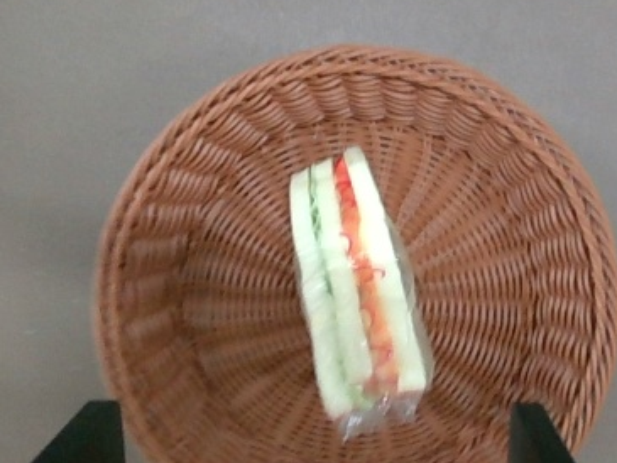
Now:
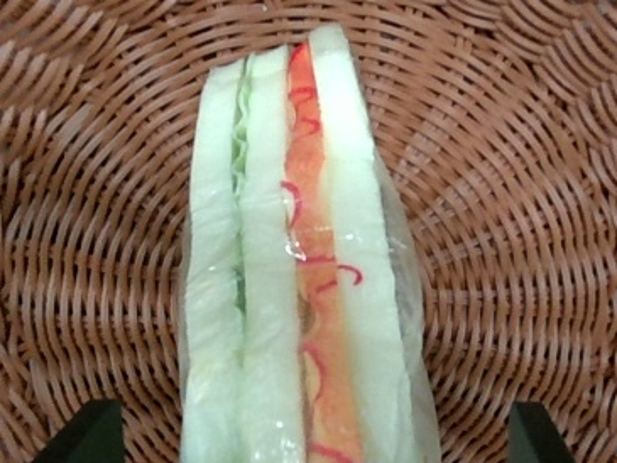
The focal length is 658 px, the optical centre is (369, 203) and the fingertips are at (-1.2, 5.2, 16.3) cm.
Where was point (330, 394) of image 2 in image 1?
[376, 323]
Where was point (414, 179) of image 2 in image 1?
[407, 223]
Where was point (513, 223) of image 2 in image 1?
[465, 241]
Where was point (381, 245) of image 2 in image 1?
[392, 258]
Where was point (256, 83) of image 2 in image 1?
[318, 182]
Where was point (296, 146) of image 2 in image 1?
[345, 214]
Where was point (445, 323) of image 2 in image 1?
[433, 301]
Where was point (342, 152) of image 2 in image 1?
[368, 215]
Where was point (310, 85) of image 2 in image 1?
[346, 180]
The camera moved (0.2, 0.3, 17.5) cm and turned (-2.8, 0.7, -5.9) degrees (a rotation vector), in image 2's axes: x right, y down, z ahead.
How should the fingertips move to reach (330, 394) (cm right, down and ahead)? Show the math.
Match in image 1: (376, 323)
Lens distortion: small
Without the rotation = (376, 323) rotated by (2.8, -0.7, 5.9) degrees = (357, 290)
Shift in y = 290 − 394 = -104 px
Pixels from centre = 290 − 203 = 87 px
Depth = (focal length × move down − pixels from centre × move ahead) / shift = (658 × 0.3 − 87 × 17.5) / (-104) = (197.4 − 1522.5) / (-104) = -1325.1 / (-104) = 12.7 cm
Right of the camera = (x − centre x) × depth / focal length = (330 − 369) × 12.7 / 658 = -0.8 cm
Down from the camera = (y − centre y) × depth / focal length = (394 − 203) × 12.7 / 658 = 3.7 cm
From the fingertips = (right, down, depth) − fingertips = (-0.8, 3.7, 12.7) − (-1.2, 5.2, 16.3) = (0.4, -1.5, -3.6) cm
Between the fingers? no
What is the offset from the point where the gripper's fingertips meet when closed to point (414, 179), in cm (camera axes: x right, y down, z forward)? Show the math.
Match in image 1: (407, 223)
Lens distortion: small, but the point shifts too little to triangulate reliably
Estimated depth ≈ 22.6 cm
Right of the camera = (x − centre x) × depth / focal length = (414 − 369) × 22.6 / 658 = 1.5 cm
Down from the camera = (y − centre y) × depth / focal length = (179 − 203) × 22.6 / 658 = -0.8 cm
From the fingertips = (right, down, depth) − fingertips = (1.5, -0.8, 22.6) − (-1.2, 5.2, 16.3) = (2.7, -6.0, 6.3) cm
Between the fingers? no
